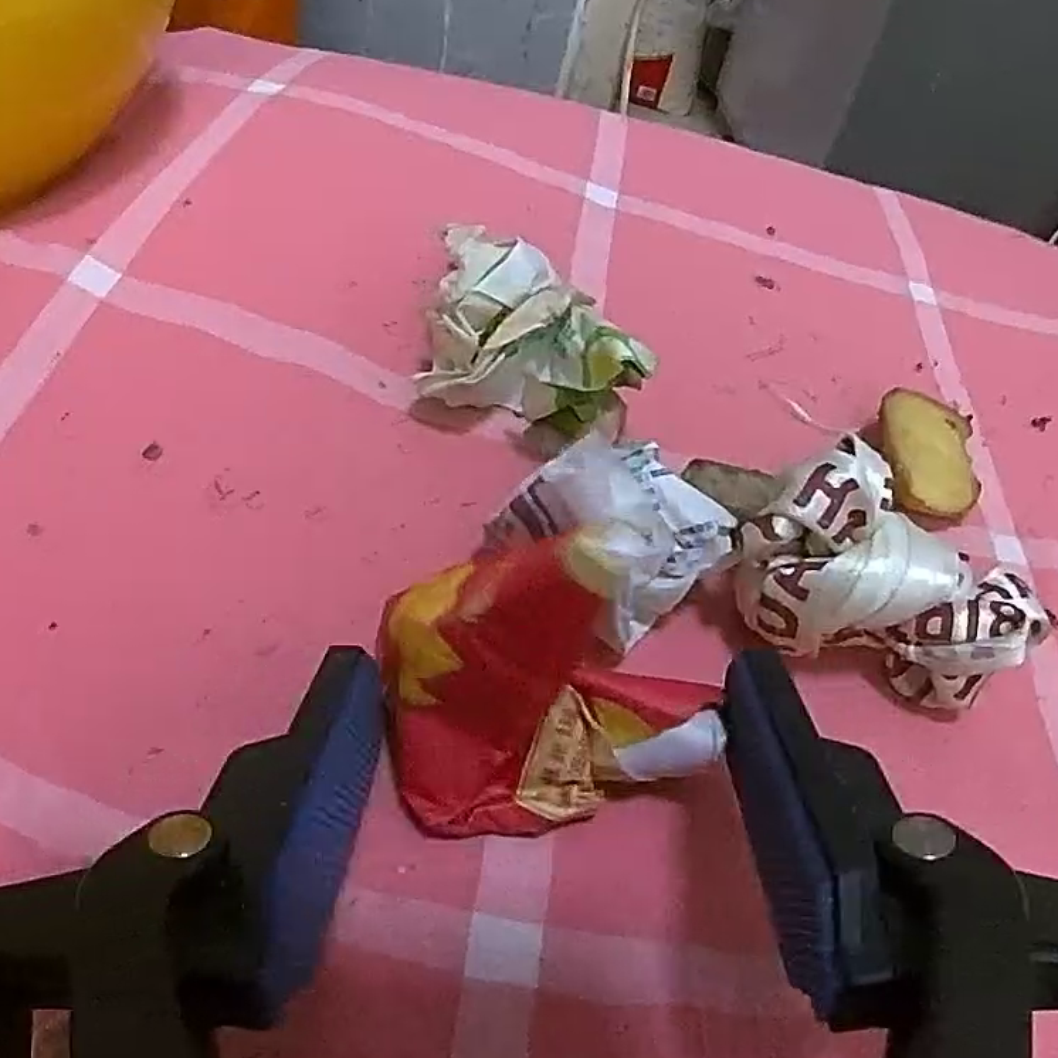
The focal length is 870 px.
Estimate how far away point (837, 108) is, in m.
1.019
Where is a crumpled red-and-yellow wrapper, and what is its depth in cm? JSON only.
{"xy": [526, 698], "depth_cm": 10.7}
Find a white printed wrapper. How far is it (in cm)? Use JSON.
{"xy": [626, 528], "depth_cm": 10.8}
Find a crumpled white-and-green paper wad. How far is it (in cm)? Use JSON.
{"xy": [526, 329], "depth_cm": 15.9}
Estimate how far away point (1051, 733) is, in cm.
14.1
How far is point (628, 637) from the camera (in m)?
0.128
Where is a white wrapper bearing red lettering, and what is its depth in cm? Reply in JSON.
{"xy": [881, 585], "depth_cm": 12.8}
